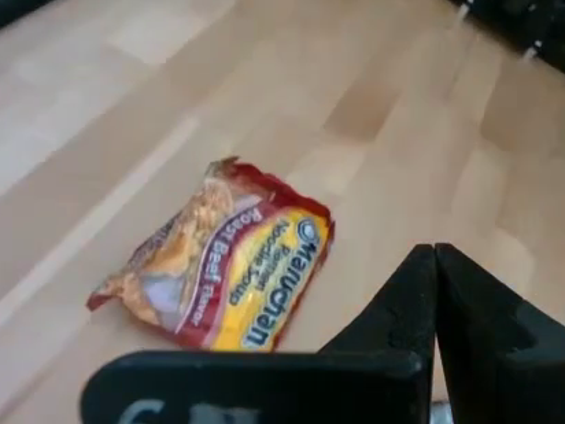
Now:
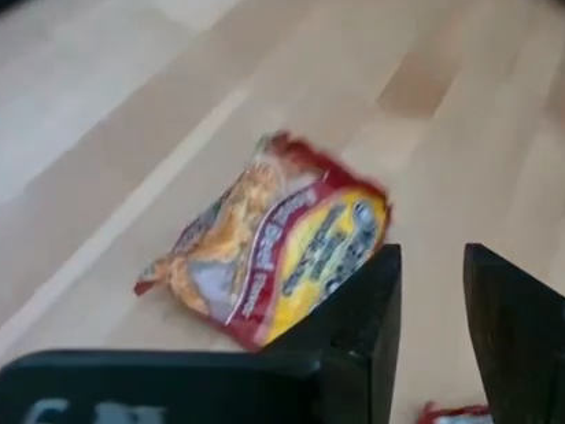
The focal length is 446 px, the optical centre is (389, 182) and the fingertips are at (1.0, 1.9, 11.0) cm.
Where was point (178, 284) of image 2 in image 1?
[130, 297]
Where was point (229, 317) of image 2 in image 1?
[179, 326]
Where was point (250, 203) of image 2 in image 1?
[199, 222]
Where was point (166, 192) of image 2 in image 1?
[119, 214]
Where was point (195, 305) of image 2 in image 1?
[146, 316]
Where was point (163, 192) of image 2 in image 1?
[117, 214]
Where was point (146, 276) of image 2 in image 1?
[98, 291]
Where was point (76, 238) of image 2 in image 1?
[30, 257]
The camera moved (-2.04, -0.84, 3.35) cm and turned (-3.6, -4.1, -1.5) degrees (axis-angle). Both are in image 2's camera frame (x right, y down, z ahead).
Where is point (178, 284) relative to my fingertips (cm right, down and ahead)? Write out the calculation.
In image 1: (130, 297)
Lens distortion: small
Without the rotation = (130, 297) rotated by (3.6, 4.1, 1.5) degrees = (172, 258)
Parallax in y = 258 - 284 = -26 px
Pixels from centre = 258 - 182 = 76 px
Depth = (focal length · move down - pixels from centre · move ahead) / parallax = (446 · (-0.84) - 76 · 3.35) / (-26) = (-374.64 - 254.6) / (-26) = -629.24 / (-26) = 24.2 cm
Right of the camera = (x - centre x) · depth / focal length = (178 - 389) · 24.2 / 446 = -11.4 cm
Down from the camera = (y - centre y) · depth / focal length = (284 - 182) · 24.2 / 446 = 5.5 cm
Offset = (right, down, depth) - fingertips = (-11.4, 5.5, 24.2) - (1.0, 1.9, 11.0) = (-12.4, 3.6, 13.2) cm
Would closing now pinch that exact spot? no
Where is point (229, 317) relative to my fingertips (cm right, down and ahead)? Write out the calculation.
In image 1: (179, 326)
Lens distortion: small
Without the rotation = (179, 326) rotated by (3.6, 4.1, 1.5) degrees = (217, 287)
Parallax in y = 287 - 317 = -30 px
Pixels from centre = 287 - 182 = 105 px
Depth = (focal length · move down - pixels from centre · move ahead) / parallax = (446 · (-0.84) - 105 · 3.35) / (-30) = (-374.64 - 351.75) / (-30) = -726.39 / (-30) = 24.2 cm
Right of the camera = (x - centre x) · depth / focal length = (229 - 389) · 24.2 / 446 = -8.7 cm
Down from the camera = (y - centre y) · depth / focal length = (317 - 182) · 24.2 / 446 = 7.3 cm
Offset = (right, down, depth) - fingertips = (-8.7, 7.3, 24.2) - (1.0, 1.9, 11.0) = (-9.7, 5.4, 13.2) cm
Would closing now pinch that exact spot? no
